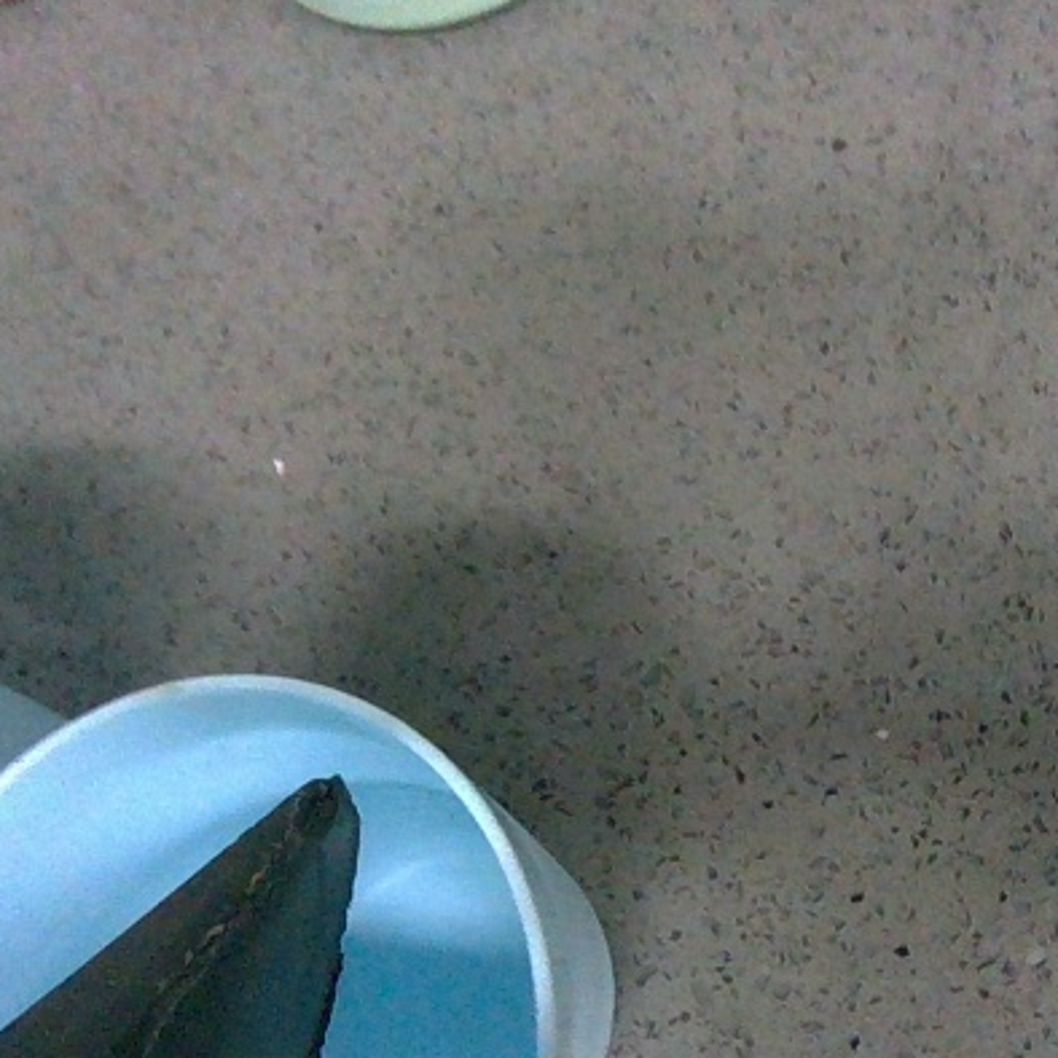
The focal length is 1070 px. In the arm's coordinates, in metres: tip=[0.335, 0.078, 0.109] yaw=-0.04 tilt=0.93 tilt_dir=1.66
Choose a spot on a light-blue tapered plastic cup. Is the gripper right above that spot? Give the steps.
Light-blue tapered plastic cup: pixel (473, 1002)
Spot straight below the gripper: (795, 890)
Error right in the picture ≈ -0.055 m
Error up in the picture ≈ -0.018 m
Picture right, in the arm's axes = (cos(yaw), sin(yaw)) = (cos(-0.04), sin(-0.04)) = (0.999, -0.040)
Picture up, in the arm's axes = (-sin(yaw), cos(yaw)) = (0.040, 0.999)
Move = error right × picture right + error up × picture up = -0.055 × (0.999, -0.040) + (-0.018) × (0.040, 0.999) = (-0.056, -0.016) m
Goal = tip + move = (0.335, 0.078) + (-0.056, -0.016) = (0.279, 0.062) m
Length of the move = √((-0.056)² + (-0.016)²) = 0.058 m
Lined up (within 0.02 m)? 0.058 ≥ 0.02, so no
